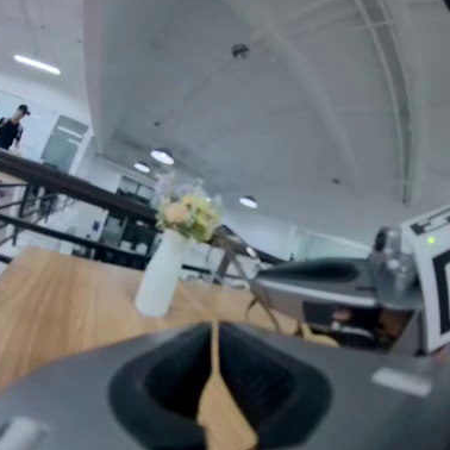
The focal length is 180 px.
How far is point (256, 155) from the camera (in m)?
4.32
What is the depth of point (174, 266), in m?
0.45
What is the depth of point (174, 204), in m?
0.42
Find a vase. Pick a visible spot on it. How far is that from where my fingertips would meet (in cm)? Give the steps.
Where the fingertips would meet: at (225, 315), depth ≈ 11.0 cm
Vase: at (162, 272), depth ≈ 44.2 cm
Ahead = object depth − fingertip depth = 44.2 − 11.0 = 33.2 cm
Right of the fingertips ≈ -13.6 cm
Down from the fingertips ≈ 4.6 cm
Straight-line distance = √(ahead² + right² + down²) = √(33.2² + (-13.6)² + 4.6²) = 36.2 cm
